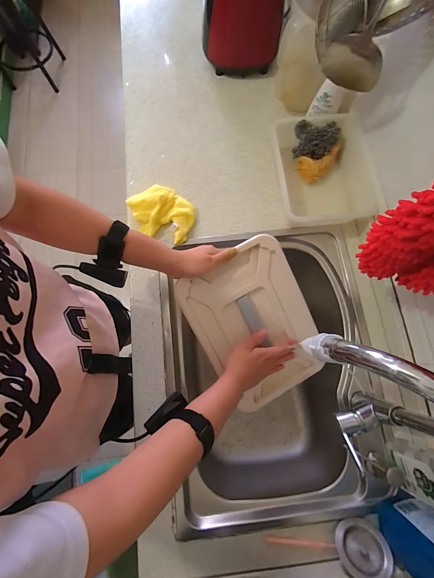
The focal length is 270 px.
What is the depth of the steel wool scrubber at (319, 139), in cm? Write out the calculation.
Endpoints: (294, 133), (340, 133)
True size ≈ 10.6 cm
Size in pixels = 340 − 294 = 46 px
Distance from the camera = focal length × true size ÷ size in pixels = 270 × 10.6 ÷ 46 = 62.2 cm
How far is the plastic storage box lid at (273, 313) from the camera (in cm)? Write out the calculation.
Endpoints: (235, 246), (309, 377)
True size ≈ 28.5 cm
Size in pixels = √((309 − 235)² + (377 − 246)²) = 150 px
Distance from the camera = focal length × true size ÷ size in pixels = 270 × 28.5 ÷ 150 = 51.3 cm
